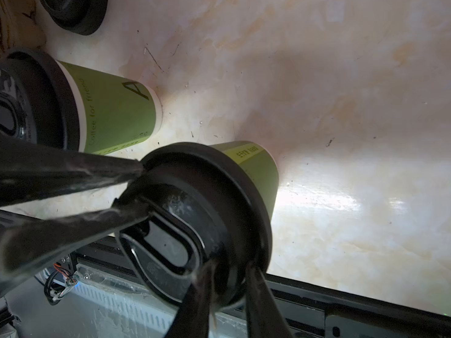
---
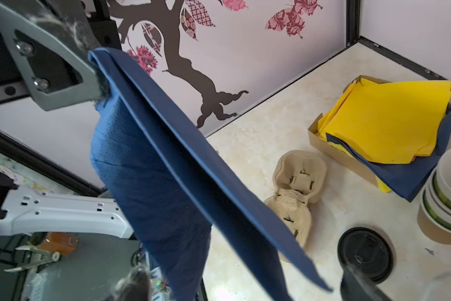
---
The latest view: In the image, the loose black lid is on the right.
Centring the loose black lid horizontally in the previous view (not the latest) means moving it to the right.
